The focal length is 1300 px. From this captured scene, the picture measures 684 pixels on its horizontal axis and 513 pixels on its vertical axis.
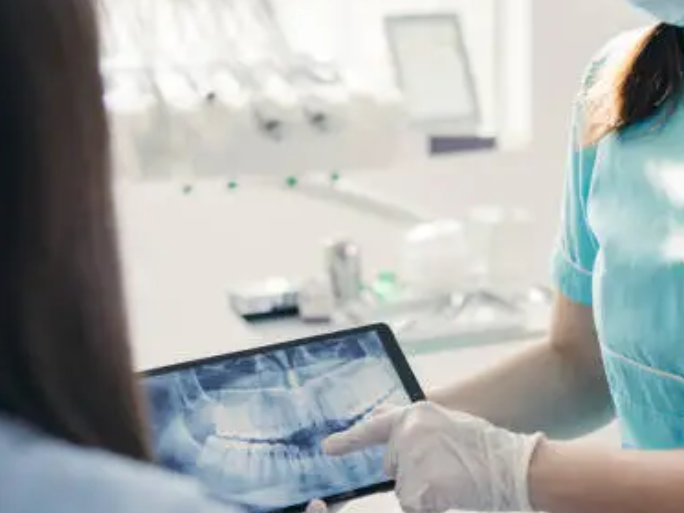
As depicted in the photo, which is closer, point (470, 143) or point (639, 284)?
point (639, 284)

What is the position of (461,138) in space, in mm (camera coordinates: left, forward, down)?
(-210, 2286, -208)

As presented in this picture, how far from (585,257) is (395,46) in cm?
88

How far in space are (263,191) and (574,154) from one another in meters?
0.91

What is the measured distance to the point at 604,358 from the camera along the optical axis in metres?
1.35

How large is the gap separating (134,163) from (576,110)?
71 centimetres

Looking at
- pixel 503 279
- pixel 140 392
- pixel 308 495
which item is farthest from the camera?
pixel 503 279

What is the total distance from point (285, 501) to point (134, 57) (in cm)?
97

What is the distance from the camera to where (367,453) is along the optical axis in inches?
48.5

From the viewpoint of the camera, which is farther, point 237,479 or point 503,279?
point 503,279

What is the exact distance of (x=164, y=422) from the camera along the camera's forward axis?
1.20 meters

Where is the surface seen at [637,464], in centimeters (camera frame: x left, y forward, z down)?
(-26, 114, 18)

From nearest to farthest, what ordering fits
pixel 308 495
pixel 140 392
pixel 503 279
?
pixel 140 392 → pixel 308 495 → pixel 503 279

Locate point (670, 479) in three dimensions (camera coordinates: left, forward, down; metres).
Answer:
(-0.29, 1.12, 0.20)

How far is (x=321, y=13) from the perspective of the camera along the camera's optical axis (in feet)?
7.51

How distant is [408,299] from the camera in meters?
2.08

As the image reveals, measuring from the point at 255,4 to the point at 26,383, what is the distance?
4.89 ft

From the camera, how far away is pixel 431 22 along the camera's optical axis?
7.30 ft

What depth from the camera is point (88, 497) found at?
539 millimetres

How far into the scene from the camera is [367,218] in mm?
2310

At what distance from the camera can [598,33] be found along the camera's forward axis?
2292 millimetres

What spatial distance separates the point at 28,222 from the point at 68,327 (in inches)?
2.6
